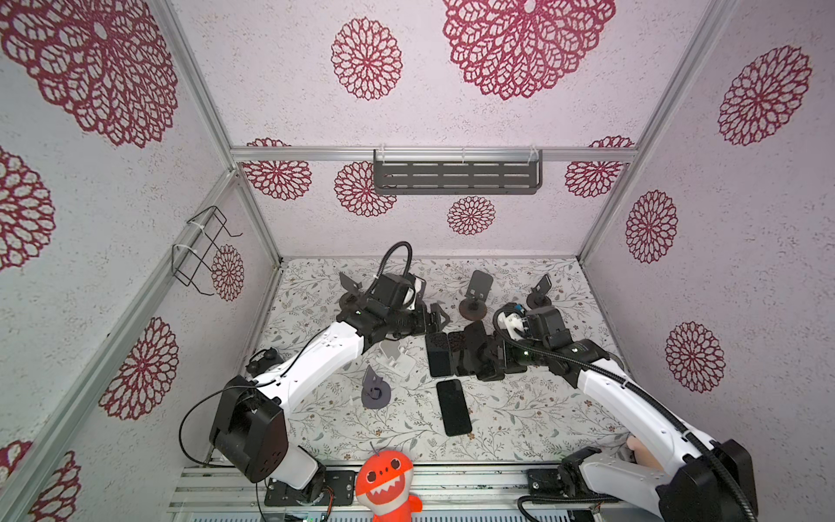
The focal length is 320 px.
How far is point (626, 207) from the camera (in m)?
1.045
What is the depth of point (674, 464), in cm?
42.6
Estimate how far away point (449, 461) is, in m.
0.807
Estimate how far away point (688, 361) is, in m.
0.811
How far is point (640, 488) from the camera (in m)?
0.510
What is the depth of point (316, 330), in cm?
104.0
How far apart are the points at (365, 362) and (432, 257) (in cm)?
50.2
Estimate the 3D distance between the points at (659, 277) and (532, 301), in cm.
35.7
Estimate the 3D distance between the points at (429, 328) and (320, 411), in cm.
40.5
